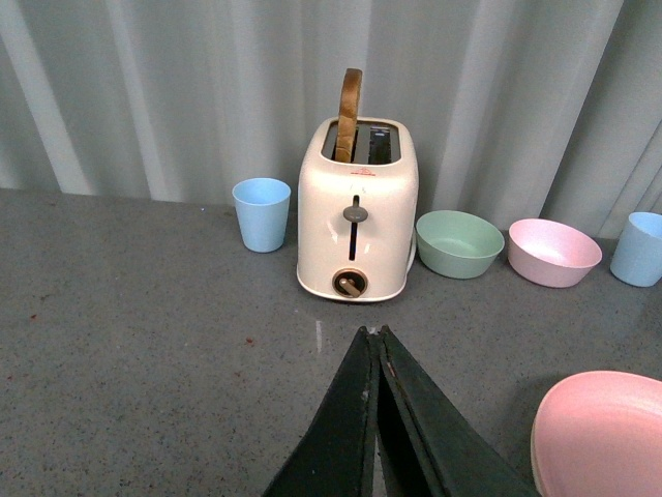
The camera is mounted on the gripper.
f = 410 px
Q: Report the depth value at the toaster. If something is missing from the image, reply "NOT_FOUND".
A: About 16.6 inches.
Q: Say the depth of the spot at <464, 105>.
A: That's 22.4 inches.
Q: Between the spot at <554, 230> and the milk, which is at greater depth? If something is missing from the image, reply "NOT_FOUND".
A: NOT_FOUND
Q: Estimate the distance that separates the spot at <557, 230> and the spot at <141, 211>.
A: Roughly 26.0 inches in a straight line.
